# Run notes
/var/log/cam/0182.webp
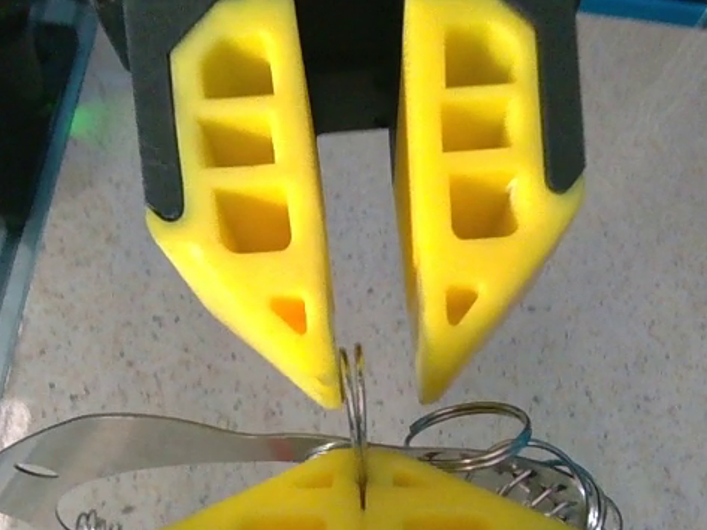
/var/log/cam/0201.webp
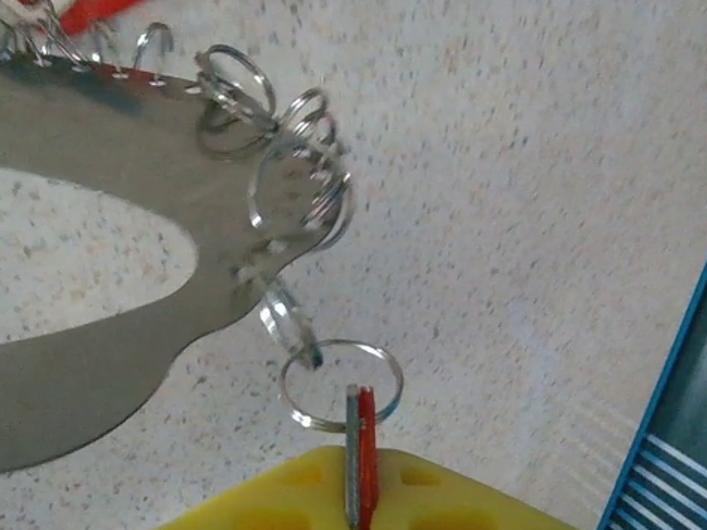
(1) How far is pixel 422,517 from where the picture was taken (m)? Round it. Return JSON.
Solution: {"value_m": 0.07}
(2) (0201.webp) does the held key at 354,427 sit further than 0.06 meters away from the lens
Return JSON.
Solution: {"value": true}
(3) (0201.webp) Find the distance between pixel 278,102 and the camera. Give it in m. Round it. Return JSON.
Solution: {"value_m": 0.21}
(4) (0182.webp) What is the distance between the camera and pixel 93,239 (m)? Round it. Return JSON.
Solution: {"value_m": 0.34}
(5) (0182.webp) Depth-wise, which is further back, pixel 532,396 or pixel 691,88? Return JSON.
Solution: {"value": "pixel 691,88"}
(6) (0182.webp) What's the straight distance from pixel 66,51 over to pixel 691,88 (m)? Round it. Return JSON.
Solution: {"value_m": 0.58}
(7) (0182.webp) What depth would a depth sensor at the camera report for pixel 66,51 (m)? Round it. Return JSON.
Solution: {"value_m": 0.44}
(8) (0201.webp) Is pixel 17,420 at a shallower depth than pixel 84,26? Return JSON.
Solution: {"value": false}
